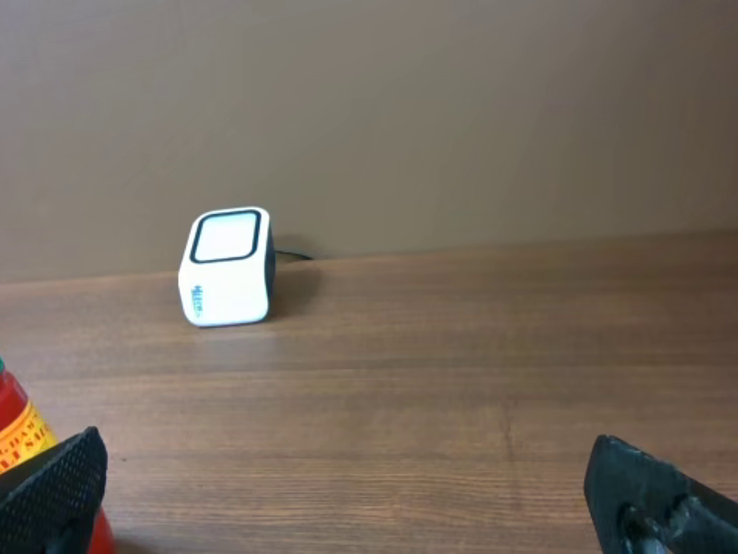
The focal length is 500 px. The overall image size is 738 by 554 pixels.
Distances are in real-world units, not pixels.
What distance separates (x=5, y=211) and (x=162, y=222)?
215mm

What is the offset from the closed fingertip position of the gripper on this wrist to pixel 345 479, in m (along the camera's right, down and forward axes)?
(-0.011, 0.096, 0.228)

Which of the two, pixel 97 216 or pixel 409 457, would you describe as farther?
pixel 97 216

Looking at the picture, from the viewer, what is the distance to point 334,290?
0.561 meters

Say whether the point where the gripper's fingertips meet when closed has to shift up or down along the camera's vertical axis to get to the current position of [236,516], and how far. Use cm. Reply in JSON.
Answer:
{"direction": "down", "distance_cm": 11.3}

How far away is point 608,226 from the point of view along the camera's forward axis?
605mm

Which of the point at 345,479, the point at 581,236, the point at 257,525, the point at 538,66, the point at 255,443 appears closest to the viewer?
the point at 257,525

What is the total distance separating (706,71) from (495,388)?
413mm

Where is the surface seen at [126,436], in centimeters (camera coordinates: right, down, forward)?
(-18.7, 12.3, 37.6)

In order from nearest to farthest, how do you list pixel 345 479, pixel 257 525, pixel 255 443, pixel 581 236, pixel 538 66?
pixel 257 525 → pixel 345 479 → pixel 255 443 → pixel 538 66 → pixel 581 236

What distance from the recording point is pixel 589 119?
1.814 feet

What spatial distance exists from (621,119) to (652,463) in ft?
1.842

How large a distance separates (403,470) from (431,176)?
0.362 meters

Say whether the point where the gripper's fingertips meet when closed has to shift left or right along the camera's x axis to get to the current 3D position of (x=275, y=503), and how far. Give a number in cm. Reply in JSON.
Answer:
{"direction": "left", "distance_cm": 5.4}

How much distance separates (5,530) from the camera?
66mm

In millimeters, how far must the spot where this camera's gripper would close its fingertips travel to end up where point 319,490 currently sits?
245

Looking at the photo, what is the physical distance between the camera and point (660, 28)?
511 mm

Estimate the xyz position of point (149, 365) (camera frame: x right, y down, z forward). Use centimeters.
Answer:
(-20.7, 8.3, 46.1)

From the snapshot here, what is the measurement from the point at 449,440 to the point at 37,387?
0.375 meters

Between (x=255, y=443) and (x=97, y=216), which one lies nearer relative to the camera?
(x=255, y=443)

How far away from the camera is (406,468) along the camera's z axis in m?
0.326

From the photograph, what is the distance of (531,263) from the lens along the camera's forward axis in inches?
22.53

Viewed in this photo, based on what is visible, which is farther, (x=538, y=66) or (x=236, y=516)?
(x=538, y=66)

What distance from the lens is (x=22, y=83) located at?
0.559 m

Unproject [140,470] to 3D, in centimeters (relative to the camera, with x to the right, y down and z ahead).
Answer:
(-16.1, 13.6, 34.4)

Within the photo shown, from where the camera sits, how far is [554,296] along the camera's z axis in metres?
0.505

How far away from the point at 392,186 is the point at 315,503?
0.385 metres
